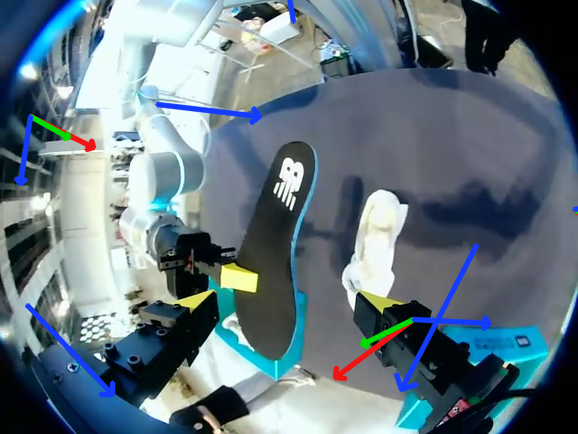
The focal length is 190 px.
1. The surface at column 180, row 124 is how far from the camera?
107.2 inches
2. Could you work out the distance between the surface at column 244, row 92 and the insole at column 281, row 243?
90.6 inches
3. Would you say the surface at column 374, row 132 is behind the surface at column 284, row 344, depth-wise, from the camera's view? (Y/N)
Y
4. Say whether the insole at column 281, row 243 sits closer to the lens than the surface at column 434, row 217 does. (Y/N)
Y
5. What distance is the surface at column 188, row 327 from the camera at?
2.7 inches
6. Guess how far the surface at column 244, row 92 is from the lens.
72.1 inches
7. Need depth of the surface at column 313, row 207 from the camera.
20.5 inches
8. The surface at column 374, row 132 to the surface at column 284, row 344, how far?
18.4 inches
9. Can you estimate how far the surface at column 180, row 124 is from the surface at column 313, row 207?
135.0 inches
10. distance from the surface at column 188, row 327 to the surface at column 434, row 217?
17.8 inches
